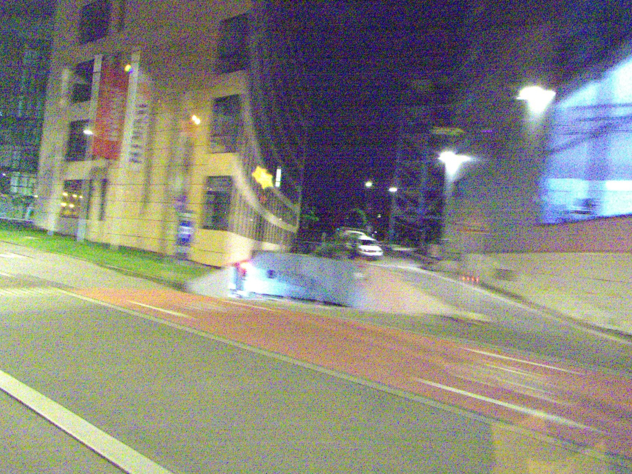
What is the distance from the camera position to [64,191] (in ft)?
77.7

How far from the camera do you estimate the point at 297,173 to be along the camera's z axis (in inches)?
2565

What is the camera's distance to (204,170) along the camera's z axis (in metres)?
17.6

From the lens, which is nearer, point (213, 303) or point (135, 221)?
point (213, 303)

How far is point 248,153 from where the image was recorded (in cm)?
2358

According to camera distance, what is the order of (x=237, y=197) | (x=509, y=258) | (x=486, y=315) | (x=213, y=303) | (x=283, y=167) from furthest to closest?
(x=283, y=167), (x=509, y=258), (x=237, y=197), (x=486, y=315), (x=213, y=303)

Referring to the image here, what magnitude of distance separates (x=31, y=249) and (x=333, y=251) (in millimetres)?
23646

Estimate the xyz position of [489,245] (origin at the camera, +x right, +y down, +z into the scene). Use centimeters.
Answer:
(903, 45, 2044)

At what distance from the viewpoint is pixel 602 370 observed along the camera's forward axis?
20.0 feet

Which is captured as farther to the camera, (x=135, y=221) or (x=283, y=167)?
(x=283, y=167)

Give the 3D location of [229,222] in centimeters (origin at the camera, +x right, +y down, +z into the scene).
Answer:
(-405, -63, 1810)

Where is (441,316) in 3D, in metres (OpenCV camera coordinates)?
(3.39, 2.09, 10.60)

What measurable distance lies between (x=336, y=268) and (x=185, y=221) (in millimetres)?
13824

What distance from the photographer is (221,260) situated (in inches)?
654

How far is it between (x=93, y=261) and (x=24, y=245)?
4.82 meters

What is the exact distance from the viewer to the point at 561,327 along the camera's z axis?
10.5 metres

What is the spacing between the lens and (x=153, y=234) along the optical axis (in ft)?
62.5

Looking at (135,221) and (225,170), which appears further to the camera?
(135,221)

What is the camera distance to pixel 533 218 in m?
16.5

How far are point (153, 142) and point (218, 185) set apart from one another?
372 cm

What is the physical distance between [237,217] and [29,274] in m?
12.4

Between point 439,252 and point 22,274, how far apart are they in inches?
860

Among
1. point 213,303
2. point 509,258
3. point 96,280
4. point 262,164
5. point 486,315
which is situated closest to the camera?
point 213,303
